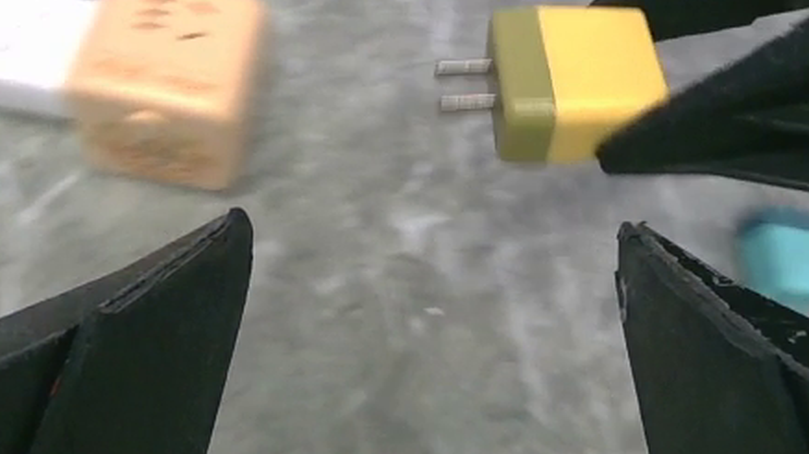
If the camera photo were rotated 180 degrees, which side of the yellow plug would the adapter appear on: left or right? right
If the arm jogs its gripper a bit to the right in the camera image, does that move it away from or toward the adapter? away from
